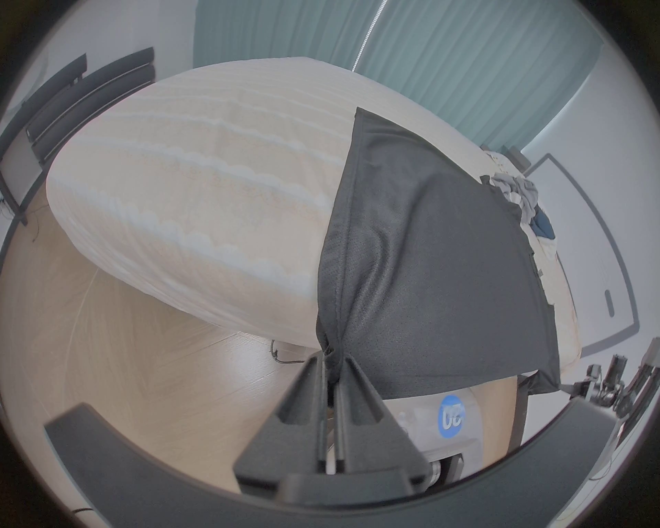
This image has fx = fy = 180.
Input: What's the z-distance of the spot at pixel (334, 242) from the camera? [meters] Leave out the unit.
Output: 0.137
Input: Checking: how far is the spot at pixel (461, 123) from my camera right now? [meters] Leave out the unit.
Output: 1.072
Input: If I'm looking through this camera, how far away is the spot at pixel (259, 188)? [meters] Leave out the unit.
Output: 0.140
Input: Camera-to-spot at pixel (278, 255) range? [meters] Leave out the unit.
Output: 0.125
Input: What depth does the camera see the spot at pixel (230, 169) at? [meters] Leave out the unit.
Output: 0.140
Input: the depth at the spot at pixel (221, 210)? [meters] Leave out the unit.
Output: 0.122
